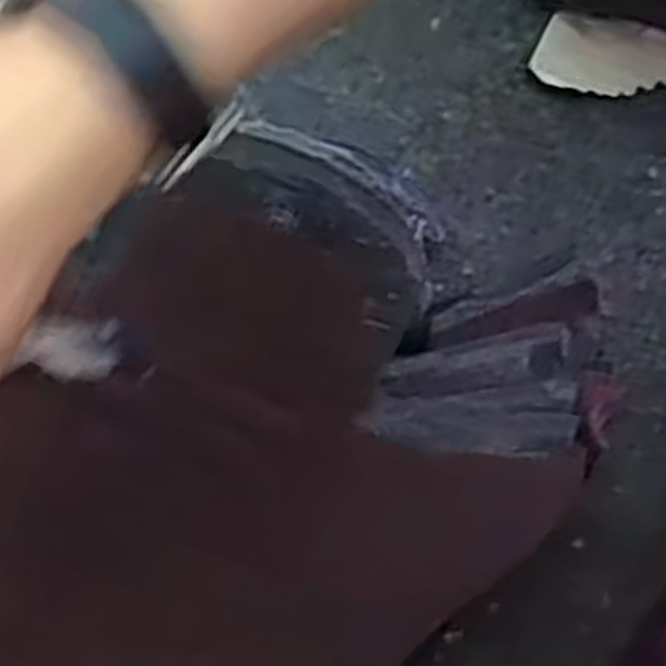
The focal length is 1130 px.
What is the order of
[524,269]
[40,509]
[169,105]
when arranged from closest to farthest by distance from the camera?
[169,105]
[40,509]
[524,269]

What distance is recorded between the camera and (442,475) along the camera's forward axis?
34.6 centimetres

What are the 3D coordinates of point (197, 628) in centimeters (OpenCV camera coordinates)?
(-4.1, 8.9, 33.3)

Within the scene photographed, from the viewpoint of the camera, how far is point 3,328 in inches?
8.99

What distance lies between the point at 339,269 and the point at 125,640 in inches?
5.10

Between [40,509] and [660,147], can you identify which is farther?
[660,147]

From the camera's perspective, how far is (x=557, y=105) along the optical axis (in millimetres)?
419

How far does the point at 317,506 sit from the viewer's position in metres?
0.34

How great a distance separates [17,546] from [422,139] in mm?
204

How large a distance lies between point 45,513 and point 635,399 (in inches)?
7.89

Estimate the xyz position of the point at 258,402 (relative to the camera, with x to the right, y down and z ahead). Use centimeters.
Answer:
(-2.3, 2.1, 34.2)

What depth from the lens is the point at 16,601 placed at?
322mm

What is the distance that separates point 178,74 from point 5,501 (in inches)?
5.98

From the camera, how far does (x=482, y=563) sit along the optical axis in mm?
344

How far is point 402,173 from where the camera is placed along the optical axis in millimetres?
413

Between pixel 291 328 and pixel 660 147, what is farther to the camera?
pixel 660 147

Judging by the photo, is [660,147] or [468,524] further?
[660,147]

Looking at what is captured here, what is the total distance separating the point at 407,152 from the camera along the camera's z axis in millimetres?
415

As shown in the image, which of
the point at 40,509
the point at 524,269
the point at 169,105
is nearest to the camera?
the point at 169,105

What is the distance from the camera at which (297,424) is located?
34.3 centimetres

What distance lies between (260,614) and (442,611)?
56mm

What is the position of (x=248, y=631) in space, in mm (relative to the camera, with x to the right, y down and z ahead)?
(-26, 91, 336)

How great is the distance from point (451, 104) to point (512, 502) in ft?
0.50
